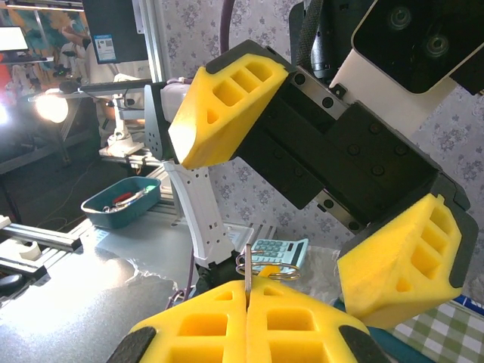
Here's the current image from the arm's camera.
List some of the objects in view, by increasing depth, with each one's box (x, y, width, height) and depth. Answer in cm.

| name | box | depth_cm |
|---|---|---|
| green checkered cloth | [389, 301, 95, 62] | 53.0 |
| clear plastic bag | [285, 246, 56, 59] | 67.1 |
| teal calculator | [252, 239, 57, 33] | 73.2 |
| teal plastic basket | [81, 176, 80, 53] | 92.5 |

